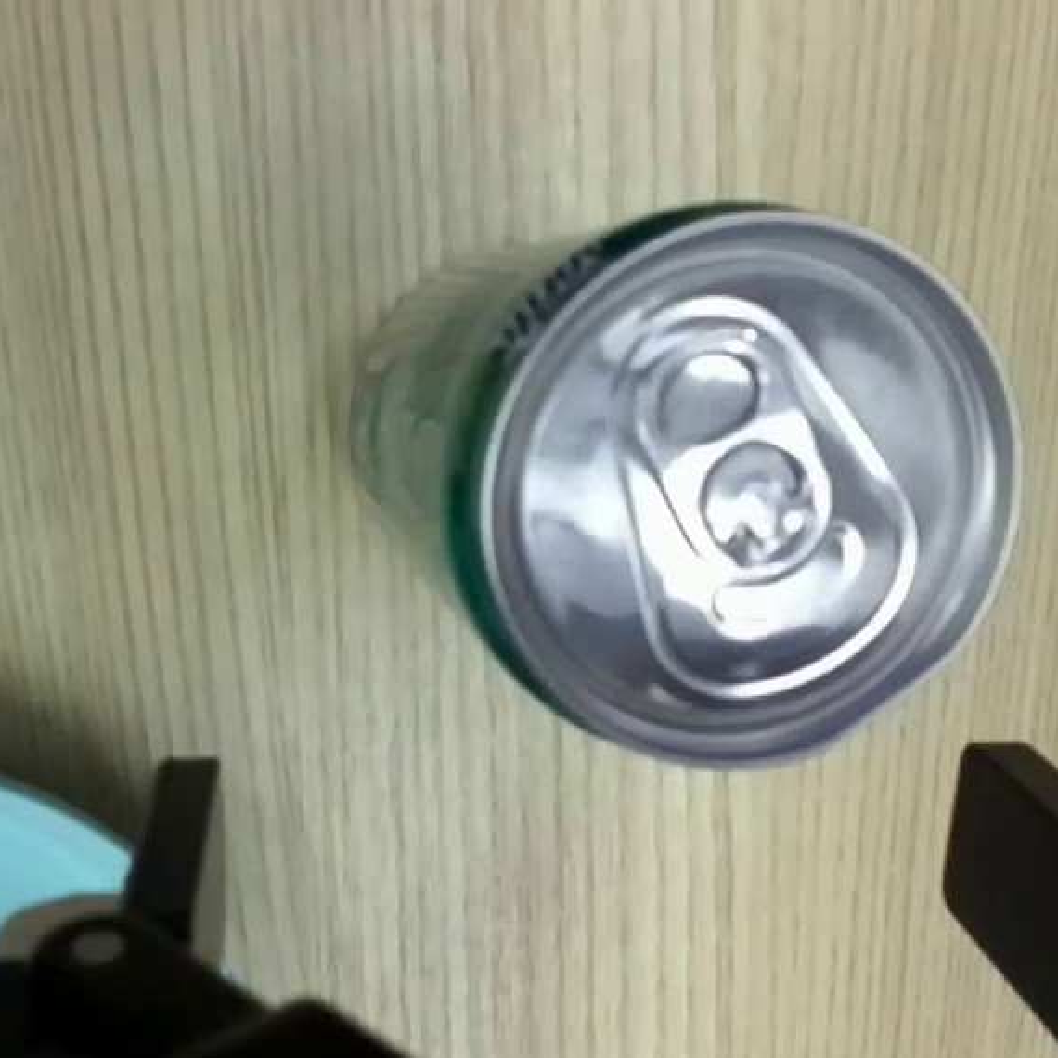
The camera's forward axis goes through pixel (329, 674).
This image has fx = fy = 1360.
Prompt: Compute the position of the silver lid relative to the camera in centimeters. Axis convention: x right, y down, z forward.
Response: [4.1, -1.7, 13.5]

